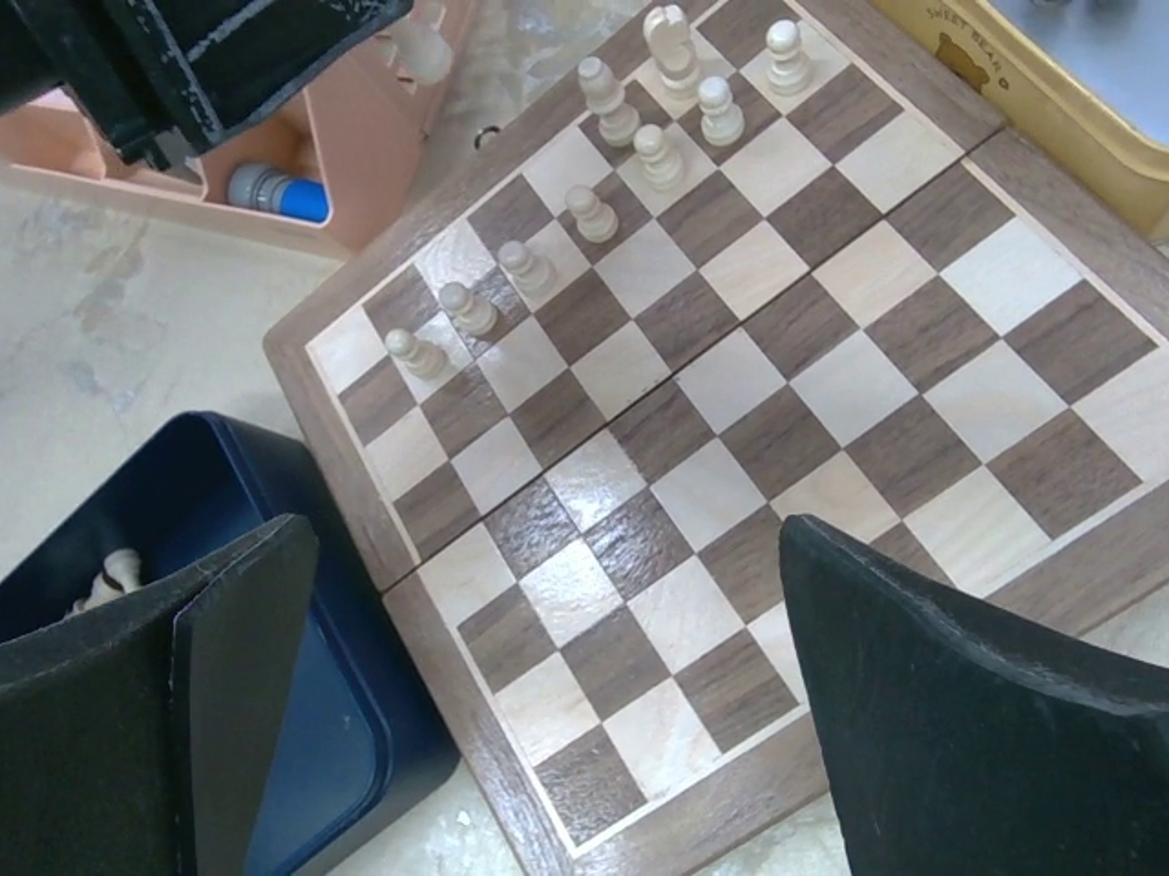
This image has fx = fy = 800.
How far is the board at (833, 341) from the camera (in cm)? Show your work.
Physical size: about 28.5 cm
Opposite edges: (391, 612), (1079, 191)
Size in pixels = sqrt((1079 - 391)^2 + (612 - 191)^2) = 807 px
Depth = focal length * physical size / size in pixels = 800 * 28.5 / 807 = 28.3 cm
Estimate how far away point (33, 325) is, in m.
0.479
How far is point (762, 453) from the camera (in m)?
0.276
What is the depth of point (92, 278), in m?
0.469
